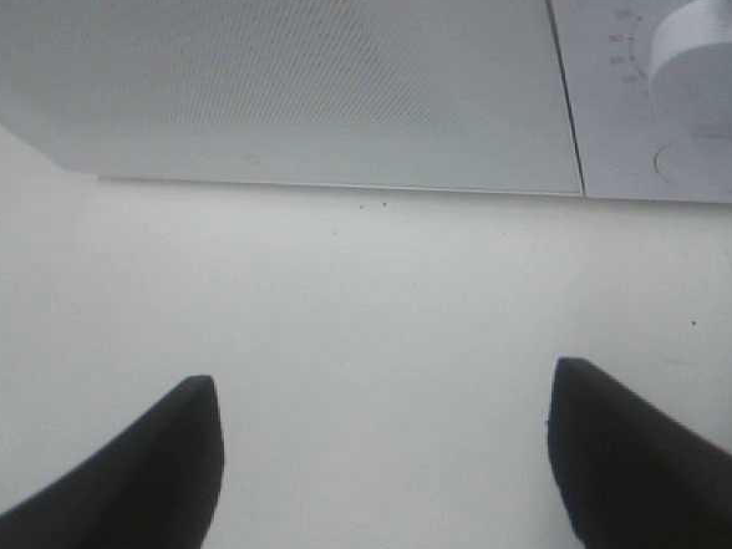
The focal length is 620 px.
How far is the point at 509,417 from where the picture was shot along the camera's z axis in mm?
258

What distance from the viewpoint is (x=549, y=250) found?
285mm

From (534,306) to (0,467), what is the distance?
303mm

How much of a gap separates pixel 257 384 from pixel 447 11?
0.200 metres

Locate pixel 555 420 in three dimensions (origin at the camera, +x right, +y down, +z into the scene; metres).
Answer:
(0.033, 0.025, 0.109)

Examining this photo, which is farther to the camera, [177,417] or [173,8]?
[173,8]

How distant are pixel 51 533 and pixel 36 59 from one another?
0.937 ft

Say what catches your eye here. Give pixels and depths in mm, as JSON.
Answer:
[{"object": "round button", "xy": [708, 163], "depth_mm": 221}, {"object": "microwave", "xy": [281, 75], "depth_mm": 245}]

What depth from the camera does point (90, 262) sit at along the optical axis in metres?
0.409

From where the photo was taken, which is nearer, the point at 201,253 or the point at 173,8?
the point at 173,8

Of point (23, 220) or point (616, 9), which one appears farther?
point (23, 220)

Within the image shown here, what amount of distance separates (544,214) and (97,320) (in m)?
0.267

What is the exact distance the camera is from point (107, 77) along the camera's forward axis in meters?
0.288

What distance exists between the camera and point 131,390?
0.344 meters

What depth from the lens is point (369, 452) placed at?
27.4 cm

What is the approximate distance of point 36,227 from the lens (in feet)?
1.459

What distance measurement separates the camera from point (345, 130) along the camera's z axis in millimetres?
267

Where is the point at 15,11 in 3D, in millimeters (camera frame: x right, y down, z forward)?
(-146, -110, 259)
